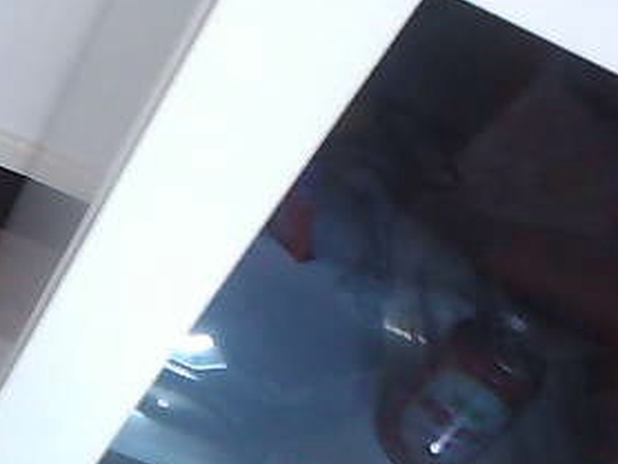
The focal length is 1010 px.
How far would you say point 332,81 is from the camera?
437 millimetres

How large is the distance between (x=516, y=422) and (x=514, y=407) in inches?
0.40

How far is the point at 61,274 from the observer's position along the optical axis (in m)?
0.492

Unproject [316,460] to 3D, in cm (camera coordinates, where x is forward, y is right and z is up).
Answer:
(72.9, 0.4, -16.1)

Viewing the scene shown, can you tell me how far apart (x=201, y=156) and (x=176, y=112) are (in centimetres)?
2.6

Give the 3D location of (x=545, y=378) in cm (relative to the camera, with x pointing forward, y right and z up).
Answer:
(63.3, 13.9, -8.6)

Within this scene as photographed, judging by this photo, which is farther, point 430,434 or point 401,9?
point 430,434

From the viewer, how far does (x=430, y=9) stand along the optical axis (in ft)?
1.464

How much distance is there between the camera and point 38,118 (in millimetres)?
1334

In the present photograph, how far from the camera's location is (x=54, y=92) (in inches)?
51.42

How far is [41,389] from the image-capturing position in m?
0.538

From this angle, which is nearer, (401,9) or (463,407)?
(401,9)

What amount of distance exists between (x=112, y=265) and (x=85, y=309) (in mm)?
33

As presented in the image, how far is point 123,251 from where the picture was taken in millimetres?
482

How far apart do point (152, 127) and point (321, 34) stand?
8.4 cm

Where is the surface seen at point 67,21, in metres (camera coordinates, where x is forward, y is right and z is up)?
(1.237, -0.303, 0.267)

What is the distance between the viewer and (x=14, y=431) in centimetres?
55.8

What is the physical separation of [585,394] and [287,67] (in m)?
0.298

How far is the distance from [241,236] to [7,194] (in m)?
1.021

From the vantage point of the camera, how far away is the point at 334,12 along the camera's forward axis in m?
0.425
